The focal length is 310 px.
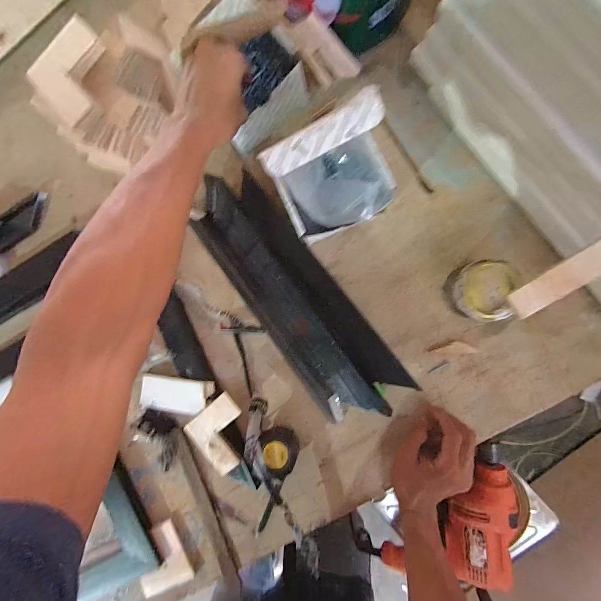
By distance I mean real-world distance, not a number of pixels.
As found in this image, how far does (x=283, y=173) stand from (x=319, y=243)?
176 mm

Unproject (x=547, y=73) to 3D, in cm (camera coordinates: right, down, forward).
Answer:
(22.2, -20.4, 27.9)

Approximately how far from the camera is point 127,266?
0.22 m

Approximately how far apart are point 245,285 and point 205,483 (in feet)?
1.03

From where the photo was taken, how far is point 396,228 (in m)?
0.43

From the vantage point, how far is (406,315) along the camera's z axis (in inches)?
17.08

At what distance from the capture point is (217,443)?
0.44 metres

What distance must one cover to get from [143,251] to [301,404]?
0.31 metres

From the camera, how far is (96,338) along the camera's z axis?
0.645ft

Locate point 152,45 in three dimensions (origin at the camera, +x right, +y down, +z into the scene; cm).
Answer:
(-20.0, -34.3, 41.6)

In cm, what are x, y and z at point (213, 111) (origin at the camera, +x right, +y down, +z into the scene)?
(-8.6, -18.6, 30.4)

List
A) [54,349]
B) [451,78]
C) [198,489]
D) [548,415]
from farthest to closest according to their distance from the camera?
1. [548,415]
2. [198,489]
3. [451,78]
4. [54,349]

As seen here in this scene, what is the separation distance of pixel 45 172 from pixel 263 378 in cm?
49.6

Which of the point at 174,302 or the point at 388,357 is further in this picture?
the point at 174,302

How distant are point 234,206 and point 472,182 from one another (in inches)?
12.73

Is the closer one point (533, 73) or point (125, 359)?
point (125, 359)

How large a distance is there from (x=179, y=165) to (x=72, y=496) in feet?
0.82

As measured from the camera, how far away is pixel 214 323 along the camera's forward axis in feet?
1.54

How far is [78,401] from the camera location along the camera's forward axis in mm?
179

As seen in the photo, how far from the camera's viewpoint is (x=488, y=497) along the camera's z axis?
0.47 metres

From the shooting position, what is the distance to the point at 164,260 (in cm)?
25.6

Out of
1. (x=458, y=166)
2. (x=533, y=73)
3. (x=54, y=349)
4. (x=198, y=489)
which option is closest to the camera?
(x=54, y=349)

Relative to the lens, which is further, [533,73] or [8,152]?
[8,152]
